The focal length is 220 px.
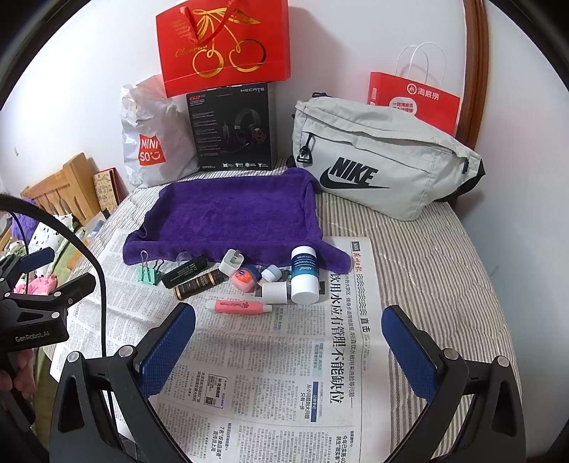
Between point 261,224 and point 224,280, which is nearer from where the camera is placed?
point 224,280

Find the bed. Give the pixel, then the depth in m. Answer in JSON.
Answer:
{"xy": [437, 256], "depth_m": 0.331}

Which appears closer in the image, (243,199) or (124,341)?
(124,341)

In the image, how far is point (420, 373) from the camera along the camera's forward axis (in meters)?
0.062

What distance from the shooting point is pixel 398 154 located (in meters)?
0.340

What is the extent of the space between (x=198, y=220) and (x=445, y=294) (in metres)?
0.464

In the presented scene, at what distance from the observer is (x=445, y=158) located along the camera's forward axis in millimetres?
298

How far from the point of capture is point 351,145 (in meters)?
0.382

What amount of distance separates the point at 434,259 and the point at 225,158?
53.9 cm

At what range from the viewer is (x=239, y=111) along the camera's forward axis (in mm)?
441

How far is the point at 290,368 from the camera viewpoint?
0.219m

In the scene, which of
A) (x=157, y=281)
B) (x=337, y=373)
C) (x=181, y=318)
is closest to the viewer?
(x=181, y=318)

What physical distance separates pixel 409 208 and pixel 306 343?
314 millimetres

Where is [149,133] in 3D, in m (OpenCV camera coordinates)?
(-0.327, -0.255, 0.390)

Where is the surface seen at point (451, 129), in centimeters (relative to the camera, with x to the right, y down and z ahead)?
(41.6, -28.9, 38.8)

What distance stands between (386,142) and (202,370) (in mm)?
461

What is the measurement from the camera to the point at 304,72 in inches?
17.18

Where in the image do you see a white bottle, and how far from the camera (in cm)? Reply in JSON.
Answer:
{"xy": [304, 274], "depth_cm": 27.6}

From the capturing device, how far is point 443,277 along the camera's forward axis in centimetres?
29.9
